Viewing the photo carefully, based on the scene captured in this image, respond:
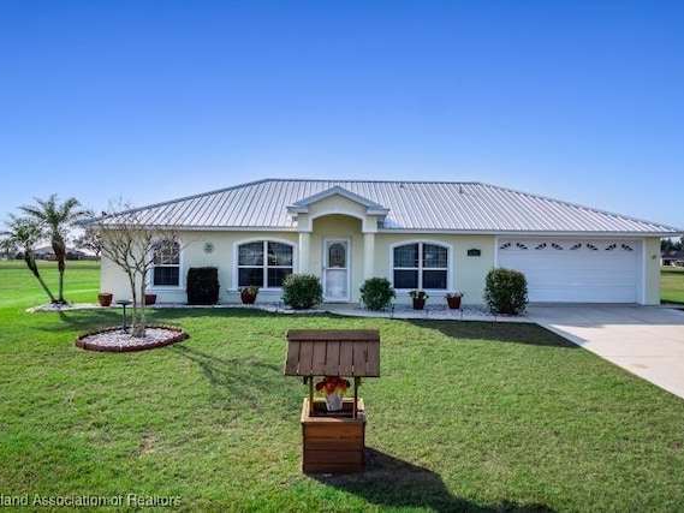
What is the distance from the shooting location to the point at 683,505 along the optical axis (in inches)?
143

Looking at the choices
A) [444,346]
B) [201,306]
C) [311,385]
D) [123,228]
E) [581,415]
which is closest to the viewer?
[311,385]

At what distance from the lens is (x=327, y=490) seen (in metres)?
3.87

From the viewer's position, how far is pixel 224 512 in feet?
11.6

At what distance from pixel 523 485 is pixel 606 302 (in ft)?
45.6

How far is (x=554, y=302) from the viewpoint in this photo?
15.3 metres

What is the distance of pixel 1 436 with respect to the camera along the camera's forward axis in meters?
4.81

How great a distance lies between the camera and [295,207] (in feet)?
44.9

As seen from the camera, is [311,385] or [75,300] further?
[75,300]

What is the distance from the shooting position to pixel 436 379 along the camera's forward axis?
6950 millimetres

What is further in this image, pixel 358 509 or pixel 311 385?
pixel 311 385

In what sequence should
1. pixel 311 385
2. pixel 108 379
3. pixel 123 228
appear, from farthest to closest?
pixel 123 228 → pixel 108 379 → pixel 311 385

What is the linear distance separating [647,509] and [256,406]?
14.2 feet

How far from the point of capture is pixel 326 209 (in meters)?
14.0

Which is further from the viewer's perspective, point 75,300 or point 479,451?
point 75,300

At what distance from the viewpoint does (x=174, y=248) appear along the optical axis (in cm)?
1395

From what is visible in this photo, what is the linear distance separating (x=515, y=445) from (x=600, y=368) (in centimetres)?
389

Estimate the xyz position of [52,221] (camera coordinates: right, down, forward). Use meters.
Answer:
(-9.62, -1.16, 14.35)

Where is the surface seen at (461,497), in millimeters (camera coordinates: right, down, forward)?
(1038, 2106, 3730)

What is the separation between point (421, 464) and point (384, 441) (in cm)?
61

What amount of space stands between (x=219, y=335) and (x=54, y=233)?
28.5ft

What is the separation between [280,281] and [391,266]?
391 centimetres

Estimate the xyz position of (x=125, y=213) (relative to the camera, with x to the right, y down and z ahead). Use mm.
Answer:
(-7621, -1523, 15202)
